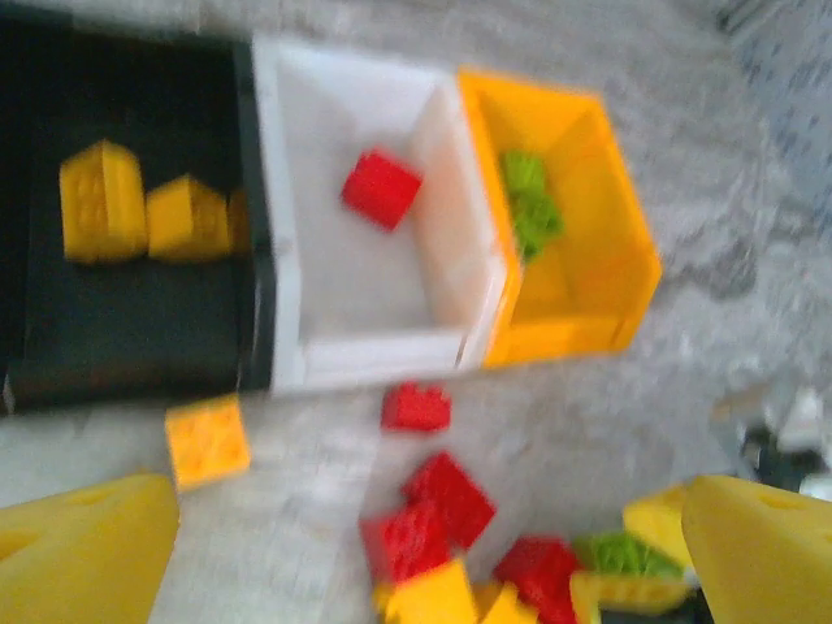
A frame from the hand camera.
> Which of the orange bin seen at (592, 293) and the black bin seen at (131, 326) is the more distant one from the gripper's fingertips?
The orange bin
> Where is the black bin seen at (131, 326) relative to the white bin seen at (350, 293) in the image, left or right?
Left
